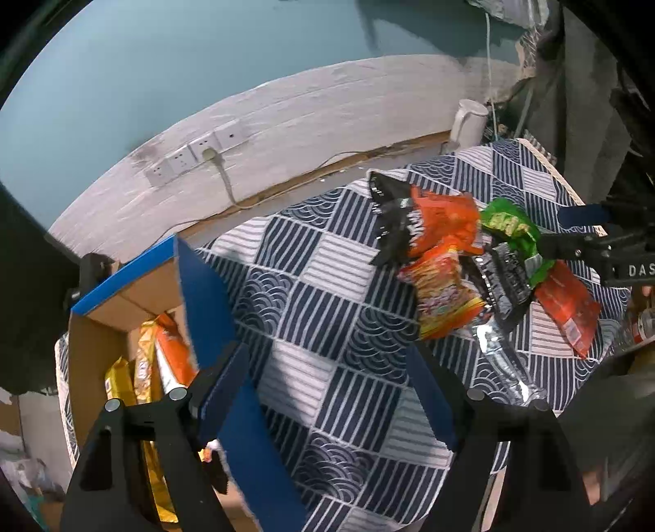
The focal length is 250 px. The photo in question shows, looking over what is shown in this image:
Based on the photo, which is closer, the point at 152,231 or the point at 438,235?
the point at 438,235

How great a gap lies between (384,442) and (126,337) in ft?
1.269

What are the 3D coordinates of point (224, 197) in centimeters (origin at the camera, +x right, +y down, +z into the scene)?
(-35.6, -27.7, 80.0)

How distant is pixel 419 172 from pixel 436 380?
33.7 cm

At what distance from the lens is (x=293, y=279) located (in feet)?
0.920

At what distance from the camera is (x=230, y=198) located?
0.810 meters

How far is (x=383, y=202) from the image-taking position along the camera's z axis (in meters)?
0.248

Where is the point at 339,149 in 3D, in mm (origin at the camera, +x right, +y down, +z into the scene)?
(48, -450, 819)

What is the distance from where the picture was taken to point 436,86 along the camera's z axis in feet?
2.196

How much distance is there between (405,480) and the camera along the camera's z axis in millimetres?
173

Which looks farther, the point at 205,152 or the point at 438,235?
the point at 205,152

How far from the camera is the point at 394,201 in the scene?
23.9cm

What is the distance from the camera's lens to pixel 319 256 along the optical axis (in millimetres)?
299

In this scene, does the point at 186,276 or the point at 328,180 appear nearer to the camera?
the point at 186,276

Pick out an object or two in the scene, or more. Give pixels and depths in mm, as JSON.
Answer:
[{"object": "blue box", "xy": [123, 295], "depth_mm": 239}, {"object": "patterned tablecloth", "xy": [328, 287], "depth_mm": 279}]

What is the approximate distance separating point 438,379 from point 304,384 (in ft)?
0.598

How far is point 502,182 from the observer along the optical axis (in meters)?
0.337

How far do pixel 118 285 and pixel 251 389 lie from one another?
0.202 m
